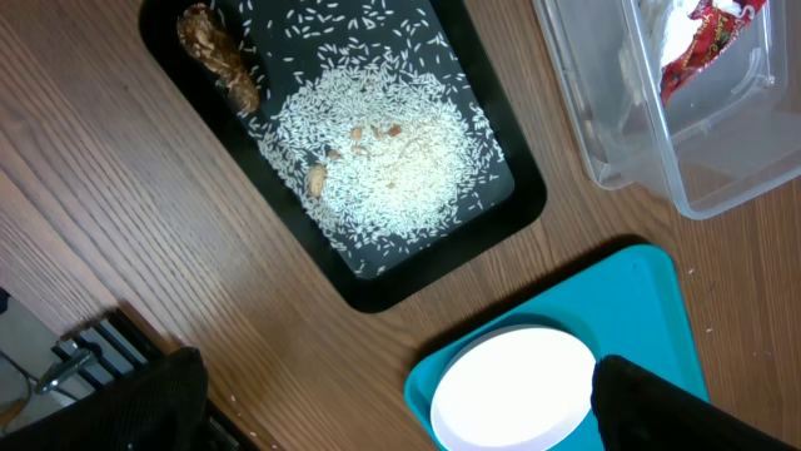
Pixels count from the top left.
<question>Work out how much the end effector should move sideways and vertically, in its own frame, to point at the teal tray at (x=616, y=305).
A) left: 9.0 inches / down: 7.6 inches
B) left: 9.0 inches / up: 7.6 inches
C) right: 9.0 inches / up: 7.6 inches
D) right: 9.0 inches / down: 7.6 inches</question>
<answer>D</answer>
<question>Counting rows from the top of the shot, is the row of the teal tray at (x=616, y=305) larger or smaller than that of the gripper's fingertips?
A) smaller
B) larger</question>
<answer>A</answer>
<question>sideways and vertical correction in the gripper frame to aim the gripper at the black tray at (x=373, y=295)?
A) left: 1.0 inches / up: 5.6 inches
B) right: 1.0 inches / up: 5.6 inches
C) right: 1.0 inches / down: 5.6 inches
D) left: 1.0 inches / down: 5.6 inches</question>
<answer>D</answer>
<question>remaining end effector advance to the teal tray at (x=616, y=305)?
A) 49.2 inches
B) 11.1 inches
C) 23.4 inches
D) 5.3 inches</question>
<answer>B</answer>
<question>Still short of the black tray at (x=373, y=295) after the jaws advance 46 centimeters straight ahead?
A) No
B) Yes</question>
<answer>A</answer>
